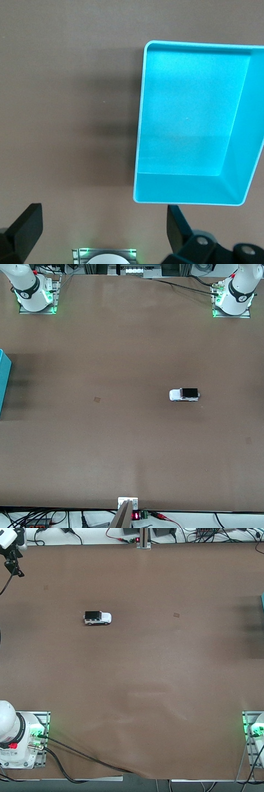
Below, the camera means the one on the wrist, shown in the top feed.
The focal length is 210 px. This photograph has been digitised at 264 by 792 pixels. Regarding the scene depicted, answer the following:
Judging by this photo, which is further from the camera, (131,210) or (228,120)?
(131,210)

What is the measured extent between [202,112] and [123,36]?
0.783 ft

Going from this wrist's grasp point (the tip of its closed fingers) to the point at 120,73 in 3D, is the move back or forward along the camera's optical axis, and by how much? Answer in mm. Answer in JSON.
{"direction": "forward", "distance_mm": 285}

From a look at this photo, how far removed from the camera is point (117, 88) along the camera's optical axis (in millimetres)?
460

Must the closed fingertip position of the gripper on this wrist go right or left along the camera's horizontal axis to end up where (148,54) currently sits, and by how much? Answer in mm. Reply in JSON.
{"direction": "right", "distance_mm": 53}

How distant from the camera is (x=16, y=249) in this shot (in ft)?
0.362

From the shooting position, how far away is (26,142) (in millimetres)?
496

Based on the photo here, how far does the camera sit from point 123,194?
0.567 metres

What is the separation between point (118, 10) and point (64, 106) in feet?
0.736

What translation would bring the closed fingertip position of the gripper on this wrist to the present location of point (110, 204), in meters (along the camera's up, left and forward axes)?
(-0.139, 0.039, 0.415)

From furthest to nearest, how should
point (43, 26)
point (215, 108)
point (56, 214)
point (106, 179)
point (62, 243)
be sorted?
point (62, 243) > point (56, 214) > point (106, 179) > point (215, 108) > point (43, 26)

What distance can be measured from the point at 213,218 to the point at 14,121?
58.7 cm

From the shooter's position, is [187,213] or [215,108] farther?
[187,213]

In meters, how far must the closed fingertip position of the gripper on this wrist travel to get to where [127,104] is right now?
0.334

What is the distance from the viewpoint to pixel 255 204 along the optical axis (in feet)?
1.967

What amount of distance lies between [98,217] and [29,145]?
0.278 m

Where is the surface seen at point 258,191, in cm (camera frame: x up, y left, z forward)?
(-15.8, -33.7, 58.3)

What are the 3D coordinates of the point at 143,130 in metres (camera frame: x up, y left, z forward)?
(0.003, -0.026, 0.499)

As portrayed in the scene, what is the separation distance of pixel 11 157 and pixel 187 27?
495 millimetres

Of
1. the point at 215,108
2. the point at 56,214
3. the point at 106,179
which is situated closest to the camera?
the point at 215,108

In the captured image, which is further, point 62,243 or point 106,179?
point 62,243

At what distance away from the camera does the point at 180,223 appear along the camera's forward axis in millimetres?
124

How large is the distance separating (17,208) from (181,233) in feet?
1.940

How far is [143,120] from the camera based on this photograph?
49.0 centimetres

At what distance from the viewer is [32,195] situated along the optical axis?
555mm

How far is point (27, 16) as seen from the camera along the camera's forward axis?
0.398m

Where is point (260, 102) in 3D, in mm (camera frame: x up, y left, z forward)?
(56, -246, 419)
